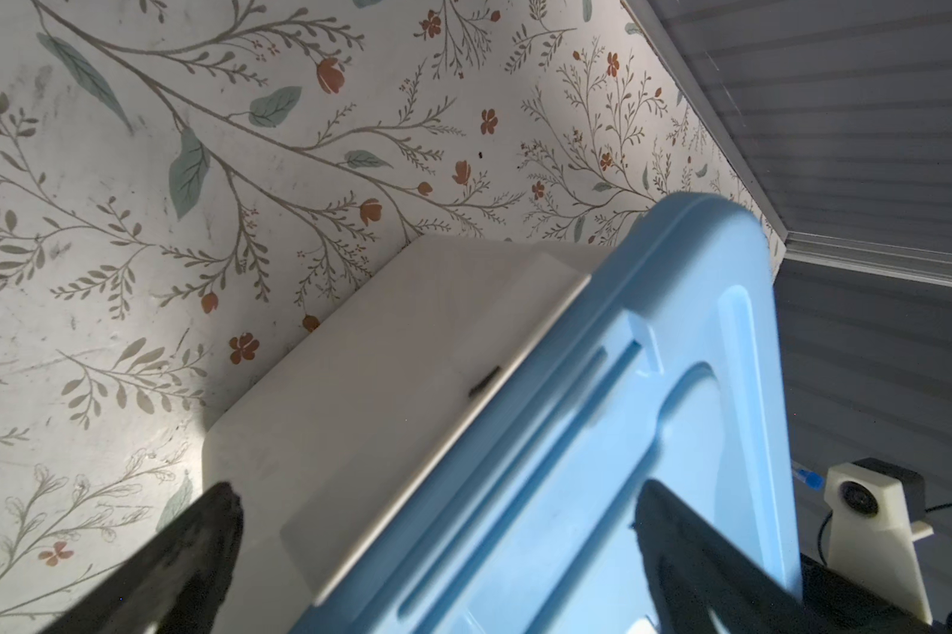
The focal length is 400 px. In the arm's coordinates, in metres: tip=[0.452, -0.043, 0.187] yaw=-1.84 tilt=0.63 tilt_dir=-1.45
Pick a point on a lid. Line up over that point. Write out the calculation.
Lid: pixel (644, 393)
Going straight down, the gripper lands at: (427, 503)
Gap right in the picture ≈ 0.070 m
Gap up in the picture ≈ 0.010 m
Picture right, in the arm's axes = (cos(yaw), sin(yaw)) = (cos(-1.84), sin(-1.84)) = (-0.266, -0.964)
Picture up, in the arm's axes = (-sin(yaw), cos(yaw)) = (0.964, -0.266)
Move = gap right × picture right + gap up × picture up = 0.070 × (-0.266, -0.964) + 0.010 × (0.964, -0.266) = (-0.009, -0.070) m
New position = tip + move = (0.452, -0.043) + (-0.009, -0.070) = (0.443, -0.113) m
Length of the move = √((-0.009)² + (-0.070)²) = 0.071 m
Lined up already (within 0.02 m)? 0.071 ≥ 0.02, so no
